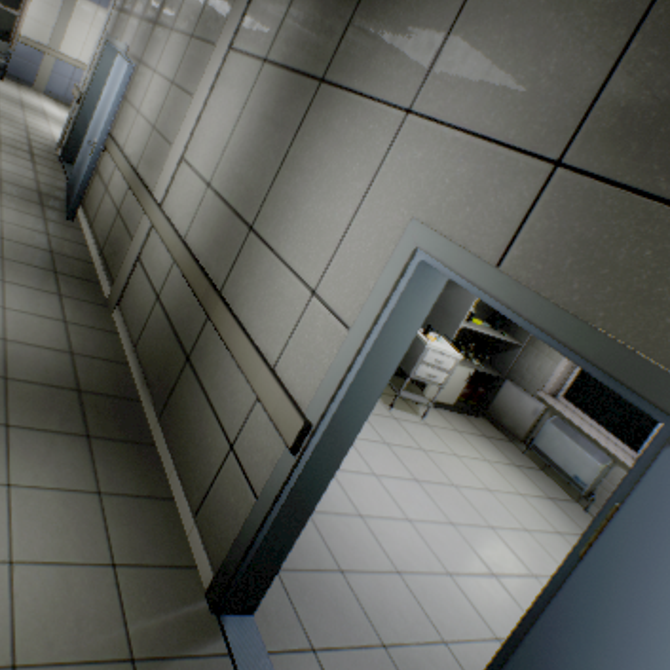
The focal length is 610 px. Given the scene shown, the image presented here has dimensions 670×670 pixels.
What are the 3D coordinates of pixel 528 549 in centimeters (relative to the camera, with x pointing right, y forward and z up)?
(159, 563, -176)

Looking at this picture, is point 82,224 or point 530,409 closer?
point 82,224

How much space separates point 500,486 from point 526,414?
1518 mm

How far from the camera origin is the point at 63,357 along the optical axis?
4435 millimetres

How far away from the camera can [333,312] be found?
2.97 metres

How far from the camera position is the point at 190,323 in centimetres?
417

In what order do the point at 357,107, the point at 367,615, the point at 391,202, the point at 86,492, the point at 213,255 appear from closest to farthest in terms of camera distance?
1. the point at 391,202
2. the point at 357,107
3. the point at 86,492
4. the point at 367,615
5. the point at 213,255

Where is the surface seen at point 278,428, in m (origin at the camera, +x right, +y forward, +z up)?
(-0.30, 3.03, -0.44)

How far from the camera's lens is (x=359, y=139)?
309cm

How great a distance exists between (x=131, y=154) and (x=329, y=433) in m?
4.69

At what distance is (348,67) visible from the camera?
10.9 ft

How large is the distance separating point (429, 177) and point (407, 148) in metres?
0.25

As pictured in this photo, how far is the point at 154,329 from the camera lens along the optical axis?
4.65 m

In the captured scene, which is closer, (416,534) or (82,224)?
(416,534)

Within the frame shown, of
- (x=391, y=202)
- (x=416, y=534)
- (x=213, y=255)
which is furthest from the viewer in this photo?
(x=416, y=534)

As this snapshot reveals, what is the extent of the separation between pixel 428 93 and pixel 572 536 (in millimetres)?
4989

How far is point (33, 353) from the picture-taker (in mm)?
4269

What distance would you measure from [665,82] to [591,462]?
578 cm

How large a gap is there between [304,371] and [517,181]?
1.35 metres

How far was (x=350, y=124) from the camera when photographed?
3.19 m

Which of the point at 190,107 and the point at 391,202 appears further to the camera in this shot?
the point at 190,107

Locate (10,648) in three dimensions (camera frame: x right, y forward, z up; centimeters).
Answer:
(-132, 247, -125)

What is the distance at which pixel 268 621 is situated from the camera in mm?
3343
